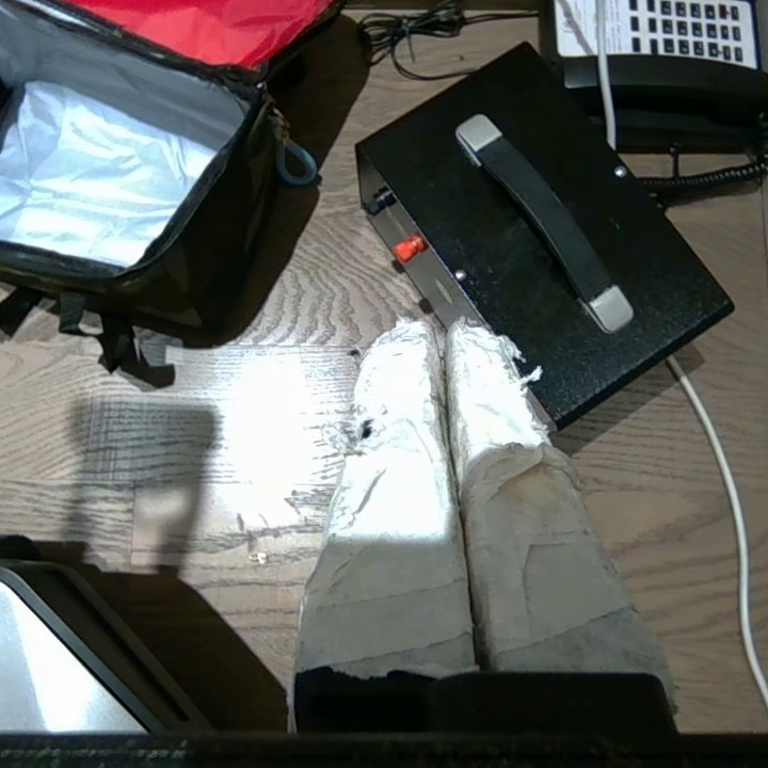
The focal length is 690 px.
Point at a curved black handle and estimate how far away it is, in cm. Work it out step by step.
Position in the image: (489, 147)
Endpoints: (469, 120), (627, 323)
Size in pixels = √((627 − 469)² + (323 − 120)²) = 257 px
Real size ≈ 20.3 cm
Distance from the camera = focal length × real size / size in pixels = 690 × 20.3 / 257 = 54.5 cm
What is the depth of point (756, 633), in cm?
62.7
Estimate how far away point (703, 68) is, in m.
0.645
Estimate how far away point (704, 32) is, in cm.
67.7
